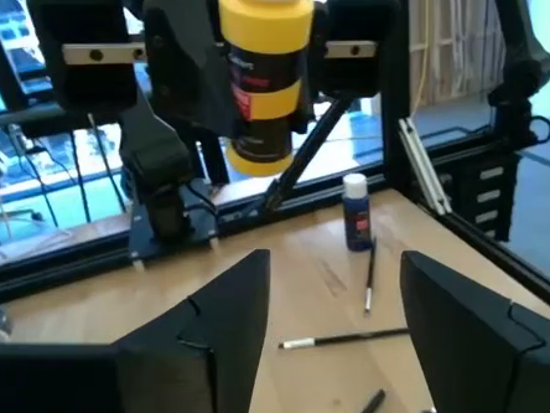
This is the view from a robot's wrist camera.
quick check: the bottle seen at (265, 75) left or right of the tool tip
Tell me briefly.
Should be left.
